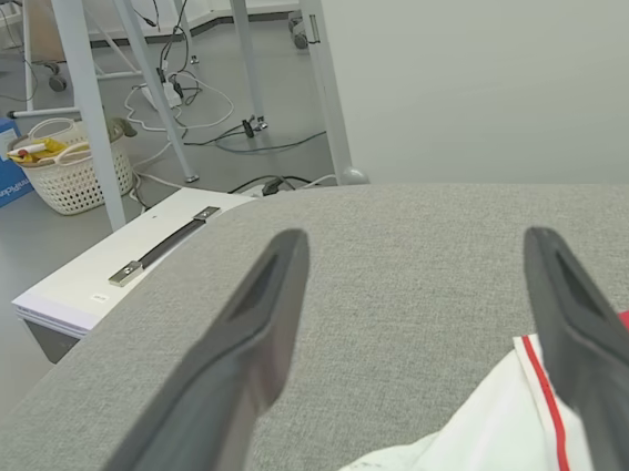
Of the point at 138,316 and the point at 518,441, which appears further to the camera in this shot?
the point at 138,316

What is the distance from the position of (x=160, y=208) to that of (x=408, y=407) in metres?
0.761

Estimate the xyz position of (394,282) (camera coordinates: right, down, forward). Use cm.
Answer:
(5.0, 2.9, 33.2)

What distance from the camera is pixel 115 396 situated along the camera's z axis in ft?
1.049

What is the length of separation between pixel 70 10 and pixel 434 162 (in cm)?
68.5

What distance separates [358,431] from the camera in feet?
0.824

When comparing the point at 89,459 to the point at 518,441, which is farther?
the point at 89,459

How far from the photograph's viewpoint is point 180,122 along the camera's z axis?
1.854 metres

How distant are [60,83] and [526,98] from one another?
2286mm

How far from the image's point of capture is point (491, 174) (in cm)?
67.2

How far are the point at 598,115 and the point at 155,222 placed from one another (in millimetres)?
669

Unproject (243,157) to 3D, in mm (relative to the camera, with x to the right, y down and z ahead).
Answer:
(-189, -214, 1513)

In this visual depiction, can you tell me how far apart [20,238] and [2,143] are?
303mm

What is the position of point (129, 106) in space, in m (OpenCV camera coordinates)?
(-0.672, -0.477, 2.079)

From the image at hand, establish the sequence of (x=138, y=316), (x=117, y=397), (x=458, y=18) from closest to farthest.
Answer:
1. (x=117, y=397)
2. (x=138, y=316)
3. (x=458, y=18)

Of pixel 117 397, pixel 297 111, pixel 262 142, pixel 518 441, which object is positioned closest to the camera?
pixel 518 441

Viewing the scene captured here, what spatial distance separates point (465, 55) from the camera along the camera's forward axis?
1.959ft

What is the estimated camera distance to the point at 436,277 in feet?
1.067

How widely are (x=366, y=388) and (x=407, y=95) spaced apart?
47.1 cm

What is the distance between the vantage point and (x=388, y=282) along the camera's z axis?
1.094ft

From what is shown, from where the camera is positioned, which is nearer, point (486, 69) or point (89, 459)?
point (89, 459)

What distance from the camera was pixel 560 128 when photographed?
23.55 inches

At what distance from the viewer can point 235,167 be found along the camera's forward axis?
4.830 ft
